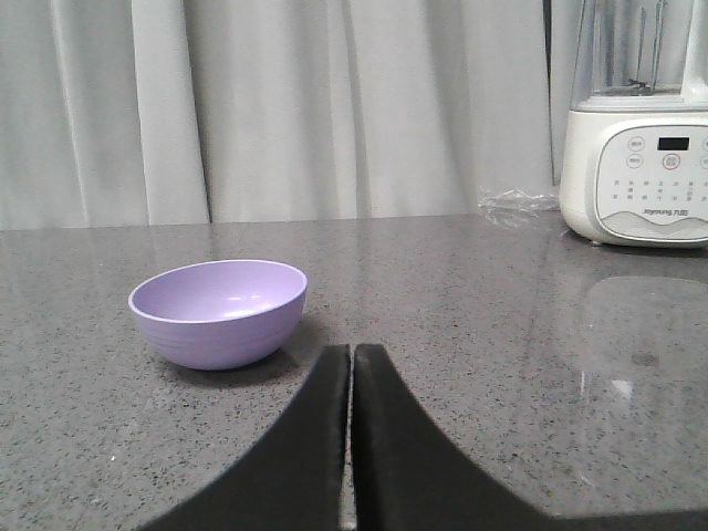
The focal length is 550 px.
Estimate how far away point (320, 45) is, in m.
0.825
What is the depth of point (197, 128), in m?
0.822
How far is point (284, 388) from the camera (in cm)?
38.6
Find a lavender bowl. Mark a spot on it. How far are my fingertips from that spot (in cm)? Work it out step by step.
Where the fingertips would meet: pixel (353, 385), depth ~ 12.0 cm
Lavender bowl: pixel (232, 331), depth ~ 36.6 cm
Forward = object depth - fingertip depth = 36.6 - 12.0 = 24.6 cm
Right of the fingertips ~ -8.0 cm
Down from the fingertips ~ 2.5 cm
Distance = sqrt(forward**2 + right**2 + down**2) = sqrt(24.6**2 + (-8.0)**2 + 2.5**2) = 26.0 cm
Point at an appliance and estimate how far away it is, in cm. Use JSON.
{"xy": [635, 165], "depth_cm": 61.6}
